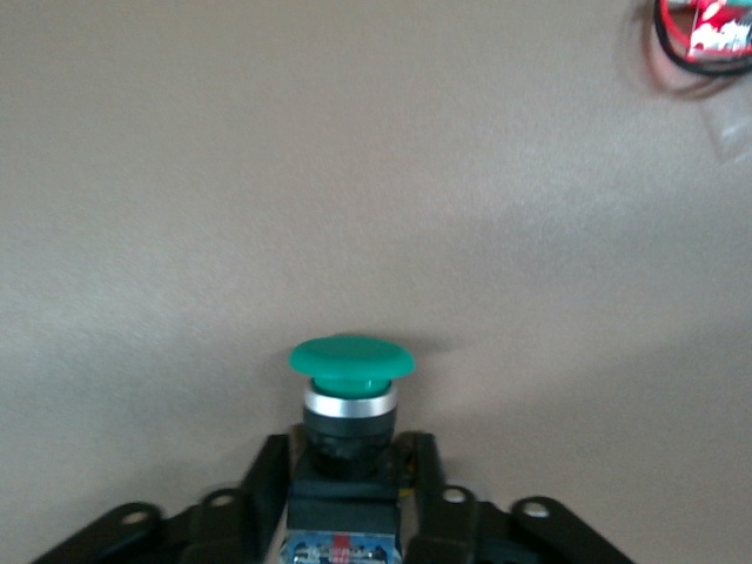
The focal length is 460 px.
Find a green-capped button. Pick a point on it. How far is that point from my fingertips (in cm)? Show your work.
Where the fingertips would meet: pixel (351, 459), depth ~ 16.4 cm
Green-capped button: pixel (350, 367), depth ~ 13.6 cm
Ahead = object depth - fingertip depth = 13.6 - 16.4 = -2.8 cm
Right of the fingertips ~ 0.2 cm
Down from the fingertips ~ -3.8 cm
Straight-line distance = sqrt(ahead**2 + right**2 + down**2) = sqrt((-2.8)**2 + 0.2**2 + (-3.8)**2) = 4.7 cm
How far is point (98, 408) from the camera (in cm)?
16.3
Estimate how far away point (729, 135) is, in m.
0.157
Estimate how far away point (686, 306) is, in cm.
15.8
